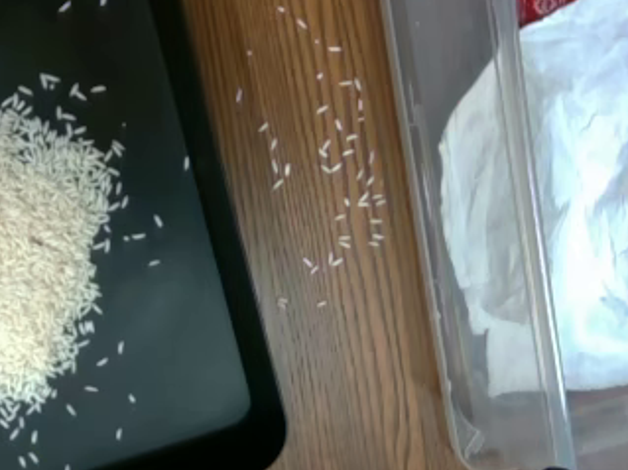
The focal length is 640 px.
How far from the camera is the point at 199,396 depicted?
33.2 cm

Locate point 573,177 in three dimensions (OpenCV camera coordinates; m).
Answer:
(0.125, -0.027, 0.335)

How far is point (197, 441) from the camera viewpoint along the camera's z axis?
0.33 meters

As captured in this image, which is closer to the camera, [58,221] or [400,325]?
[58,221]

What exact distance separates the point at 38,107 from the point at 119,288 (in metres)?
0.10

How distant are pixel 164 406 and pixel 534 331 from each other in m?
0.18

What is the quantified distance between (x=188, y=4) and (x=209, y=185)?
88 mm

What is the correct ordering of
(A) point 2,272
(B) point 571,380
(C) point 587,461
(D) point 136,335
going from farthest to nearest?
1. (C) point 587,461
2. (B) point 571,380
3. (D) point 136,335
4. (A) point 2,272

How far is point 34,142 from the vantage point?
292 mm

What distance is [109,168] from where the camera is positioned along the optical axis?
0.30m

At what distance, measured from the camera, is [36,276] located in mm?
298

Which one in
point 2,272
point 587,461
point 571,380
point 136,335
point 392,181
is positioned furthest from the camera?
point 587,461

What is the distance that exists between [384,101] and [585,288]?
142 mm

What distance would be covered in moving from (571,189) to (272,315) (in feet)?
0.53

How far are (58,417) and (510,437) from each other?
0.839ft

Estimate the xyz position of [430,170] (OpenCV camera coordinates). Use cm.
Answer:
(5.9, -3.4, 35.1)

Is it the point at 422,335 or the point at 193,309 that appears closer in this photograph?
the point at 193,309

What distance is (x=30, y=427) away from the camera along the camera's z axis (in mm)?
305

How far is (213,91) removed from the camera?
319 millimetres

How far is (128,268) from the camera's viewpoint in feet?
1.03

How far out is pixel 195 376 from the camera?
1.083 feet

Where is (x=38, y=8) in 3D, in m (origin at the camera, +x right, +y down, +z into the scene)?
(-0.128, -0.106, 0.288)

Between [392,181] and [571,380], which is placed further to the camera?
[571,380]
